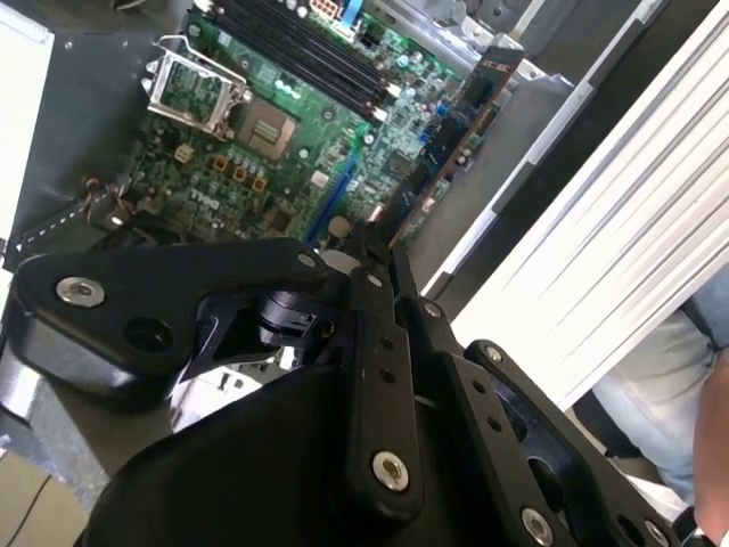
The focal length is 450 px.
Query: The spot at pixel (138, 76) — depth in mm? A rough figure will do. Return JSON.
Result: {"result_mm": 329}
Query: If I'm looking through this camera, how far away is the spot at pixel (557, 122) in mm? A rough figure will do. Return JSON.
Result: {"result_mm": 229}
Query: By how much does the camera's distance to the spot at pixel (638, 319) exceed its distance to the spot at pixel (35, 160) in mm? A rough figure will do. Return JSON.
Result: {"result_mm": 231}
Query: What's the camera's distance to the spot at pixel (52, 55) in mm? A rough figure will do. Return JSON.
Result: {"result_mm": 226}
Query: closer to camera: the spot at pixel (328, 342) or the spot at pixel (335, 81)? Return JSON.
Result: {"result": "spot at pixel (328, 342)"}
